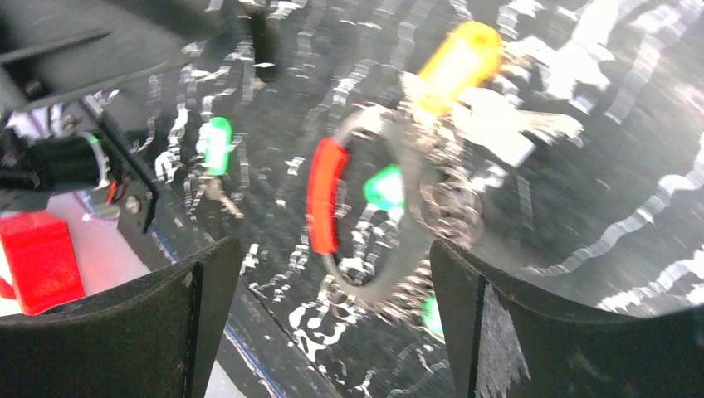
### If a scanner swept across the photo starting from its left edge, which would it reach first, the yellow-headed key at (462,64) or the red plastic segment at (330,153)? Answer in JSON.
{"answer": "the red plastic segment"}

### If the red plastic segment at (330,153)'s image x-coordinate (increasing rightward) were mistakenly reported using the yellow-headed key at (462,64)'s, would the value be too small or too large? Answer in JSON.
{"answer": "too large"}

